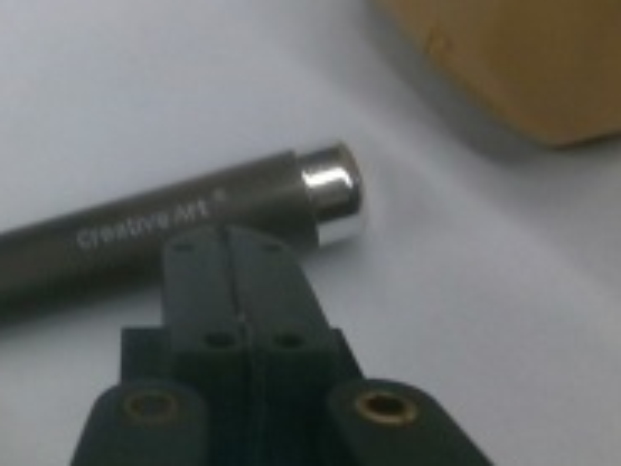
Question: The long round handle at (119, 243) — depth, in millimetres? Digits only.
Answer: 131

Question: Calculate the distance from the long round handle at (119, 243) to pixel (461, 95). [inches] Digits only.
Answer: 3.1

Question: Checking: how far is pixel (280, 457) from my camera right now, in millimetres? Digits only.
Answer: 76

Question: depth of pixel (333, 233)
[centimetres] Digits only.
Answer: 14.1

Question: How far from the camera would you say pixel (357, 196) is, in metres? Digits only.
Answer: 0.138

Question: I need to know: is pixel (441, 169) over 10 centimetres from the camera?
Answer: Yes.

